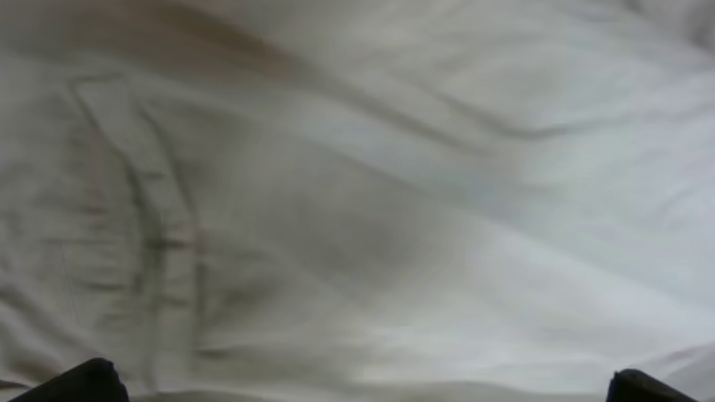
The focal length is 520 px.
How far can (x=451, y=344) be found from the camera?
241 mm

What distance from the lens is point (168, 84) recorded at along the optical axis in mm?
184

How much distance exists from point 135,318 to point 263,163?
0.09 meters

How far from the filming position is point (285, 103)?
7.52 inches

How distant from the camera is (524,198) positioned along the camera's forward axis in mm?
216

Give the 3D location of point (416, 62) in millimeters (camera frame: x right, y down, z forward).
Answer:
(22, -51, 190)

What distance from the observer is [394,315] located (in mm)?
233

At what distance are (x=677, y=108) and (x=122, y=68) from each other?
21.5 centimetres

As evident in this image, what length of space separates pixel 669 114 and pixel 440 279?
0.384 ft

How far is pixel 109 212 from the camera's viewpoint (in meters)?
0.20

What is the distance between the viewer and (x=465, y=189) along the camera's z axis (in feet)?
0.69

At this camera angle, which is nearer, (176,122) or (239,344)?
(176,122)

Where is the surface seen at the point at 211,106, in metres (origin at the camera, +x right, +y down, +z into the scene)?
(-0.053, -0.034, 0.189)

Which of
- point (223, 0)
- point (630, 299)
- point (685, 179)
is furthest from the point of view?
point (630, 299)

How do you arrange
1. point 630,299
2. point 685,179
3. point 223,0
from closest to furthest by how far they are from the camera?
point 223,0, point 685,179, point 630,299

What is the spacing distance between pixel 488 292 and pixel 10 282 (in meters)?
0.20

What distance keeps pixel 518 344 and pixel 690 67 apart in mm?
141

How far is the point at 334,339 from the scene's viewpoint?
9.23 inches

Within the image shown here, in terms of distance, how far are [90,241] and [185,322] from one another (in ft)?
0.17

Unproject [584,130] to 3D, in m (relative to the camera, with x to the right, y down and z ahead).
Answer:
(0.092, -0.029, 0.207)

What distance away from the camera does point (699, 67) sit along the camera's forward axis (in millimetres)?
202

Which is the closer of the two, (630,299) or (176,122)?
(176,122)

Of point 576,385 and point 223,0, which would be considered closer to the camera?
point 223,0
